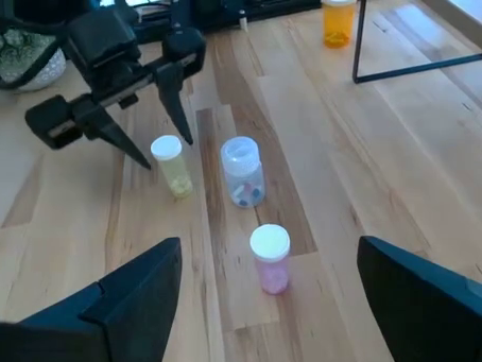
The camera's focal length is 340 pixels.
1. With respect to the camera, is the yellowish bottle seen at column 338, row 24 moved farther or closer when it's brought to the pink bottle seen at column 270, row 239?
Closer.
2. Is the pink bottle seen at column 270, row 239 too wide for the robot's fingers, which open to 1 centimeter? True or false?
True.
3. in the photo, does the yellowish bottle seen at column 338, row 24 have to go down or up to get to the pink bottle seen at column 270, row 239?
Down.
